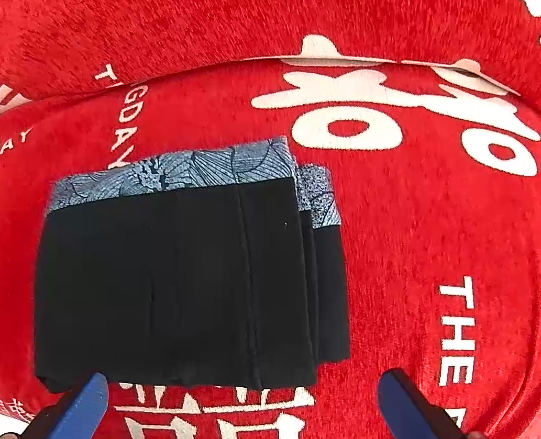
Input: Compute the depth of point (515, 270) in camera coordinates. Tell me briefly.
Output: Point (515, 270) appears at a camera distance of 10.8 inches.
Input: Tell me how far into the scene point (199, 424) sits, measured from the camera. Tell me briefly.
Output: Measured from the camera, point (199, 424) is 10.7 inches away.
Input: Depth of point (3, 276) from the viewer? Tell me briefly.
Output: The camera is separated from point (3, 276) by 13.5 inches.
Input: how far is it point (3, 276) to point (404, 251)
Tell me briefly.
Output: Between point (3, 276) and point (404, 251), the distance is 19.9 inches.
Input: Depth reading at point (465, 112)? Tell me briefly.
Output: The depth at point (465, 112) is 13.4 inches.
Input: Range to point (417, 402)? Use a full sentence.
Output: From where the picture was taken, point (417, 402) is about 3.4 inches away.
Input: What distance separates point (404, 251) from the camera? Tell me briefly.
Output: Point (404, 251) is at a depth of 11.5 inches.
Input: Work out how far point (350, 105) is from the camera's viewpoint. Use a full sentence.
Output: Seen from the camera, point (350, 105) lies at a depth of 13.8 inches.
